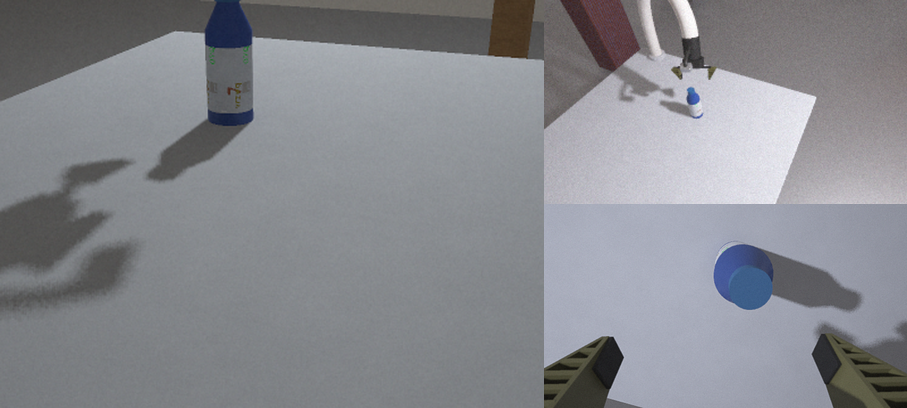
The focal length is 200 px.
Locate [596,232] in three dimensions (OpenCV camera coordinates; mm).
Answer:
(-170, -97, 263)

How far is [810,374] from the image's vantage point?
350mm

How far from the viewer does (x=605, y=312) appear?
0.30 metres

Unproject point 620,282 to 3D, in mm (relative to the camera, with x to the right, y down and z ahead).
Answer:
(-151, -34, 286)

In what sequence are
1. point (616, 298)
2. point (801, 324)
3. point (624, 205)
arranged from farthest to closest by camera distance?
point (801, 324) > point (616, 298) > point (624, 205)

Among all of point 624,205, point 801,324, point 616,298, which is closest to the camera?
point 624,205

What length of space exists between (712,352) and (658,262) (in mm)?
164

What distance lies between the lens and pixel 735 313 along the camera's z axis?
307 millimetres

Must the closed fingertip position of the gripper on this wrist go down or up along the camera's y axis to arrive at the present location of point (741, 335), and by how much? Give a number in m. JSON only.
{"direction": "down", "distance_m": 0.026}

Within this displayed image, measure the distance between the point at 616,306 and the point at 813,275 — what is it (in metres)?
0.29

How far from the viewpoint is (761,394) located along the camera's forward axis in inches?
14.24

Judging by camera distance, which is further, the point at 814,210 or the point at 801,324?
the point at 801,324

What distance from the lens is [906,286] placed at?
0.30 meters

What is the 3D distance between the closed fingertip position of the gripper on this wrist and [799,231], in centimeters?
22.6

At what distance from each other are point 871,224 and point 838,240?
0.05 meters

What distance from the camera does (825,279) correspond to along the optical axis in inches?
11.50

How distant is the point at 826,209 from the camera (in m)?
0.26

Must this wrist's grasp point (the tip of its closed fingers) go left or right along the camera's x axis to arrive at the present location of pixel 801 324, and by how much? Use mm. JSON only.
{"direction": "right", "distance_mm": 124}

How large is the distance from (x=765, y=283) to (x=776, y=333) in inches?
7.90

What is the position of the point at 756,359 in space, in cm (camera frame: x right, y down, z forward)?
(5.3, 8.9, 33.6)

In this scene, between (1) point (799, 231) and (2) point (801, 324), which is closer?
(1) point (799, 231)

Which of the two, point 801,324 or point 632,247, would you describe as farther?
point 801,324

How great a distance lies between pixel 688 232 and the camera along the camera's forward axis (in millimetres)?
266

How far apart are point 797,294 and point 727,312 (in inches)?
4.28

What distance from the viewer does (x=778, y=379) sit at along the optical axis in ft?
1.15

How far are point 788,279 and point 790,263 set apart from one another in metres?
0.02

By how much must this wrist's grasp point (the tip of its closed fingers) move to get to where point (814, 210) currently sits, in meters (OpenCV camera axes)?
(0.120, -0.146, 0.151)
